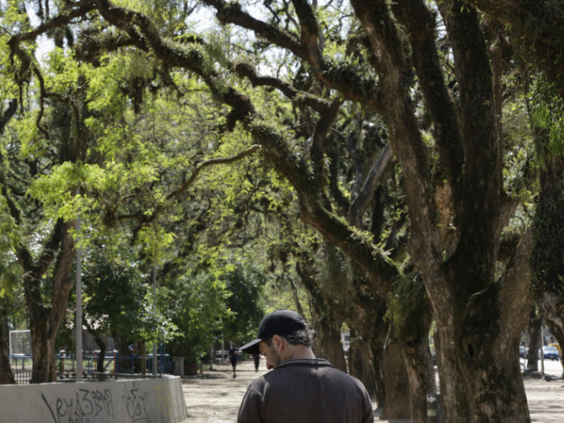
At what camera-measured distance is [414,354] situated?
44.2 ft

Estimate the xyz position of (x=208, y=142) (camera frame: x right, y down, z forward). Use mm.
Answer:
(-2096, -1984, 22804)

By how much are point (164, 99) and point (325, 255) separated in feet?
17.7

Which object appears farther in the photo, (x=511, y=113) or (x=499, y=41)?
(x=511, y=113)

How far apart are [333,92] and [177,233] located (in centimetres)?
904

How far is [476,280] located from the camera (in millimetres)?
9814

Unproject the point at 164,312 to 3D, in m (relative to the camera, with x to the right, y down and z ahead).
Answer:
(-5.20, 4.44, 35.14)

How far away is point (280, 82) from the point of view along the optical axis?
15.3 metres

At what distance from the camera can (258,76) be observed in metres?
15.0

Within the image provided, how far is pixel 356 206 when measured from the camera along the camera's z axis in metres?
18.1

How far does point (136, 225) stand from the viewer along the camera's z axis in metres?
24.5

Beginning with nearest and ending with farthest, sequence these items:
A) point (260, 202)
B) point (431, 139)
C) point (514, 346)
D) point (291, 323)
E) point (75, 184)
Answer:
point (291, 323)
point (514, 346)
point (431, 139)
point (75, 184)
point (260, 202)

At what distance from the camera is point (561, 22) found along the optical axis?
6560mm

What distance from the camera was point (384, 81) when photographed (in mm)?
10615

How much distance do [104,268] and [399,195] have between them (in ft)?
44.6

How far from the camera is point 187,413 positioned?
2293 cm

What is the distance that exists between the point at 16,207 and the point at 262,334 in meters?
18.7

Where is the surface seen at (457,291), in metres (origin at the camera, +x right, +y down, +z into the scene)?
(2.17, 1.00, 9.89)

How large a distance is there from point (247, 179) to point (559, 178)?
13750 mm

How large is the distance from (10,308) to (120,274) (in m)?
8.22

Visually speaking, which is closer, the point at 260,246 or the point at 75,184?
the point at 75,184

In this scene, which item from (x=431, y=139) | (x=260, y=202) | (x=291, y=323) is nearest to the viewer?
(x=291, y=323)
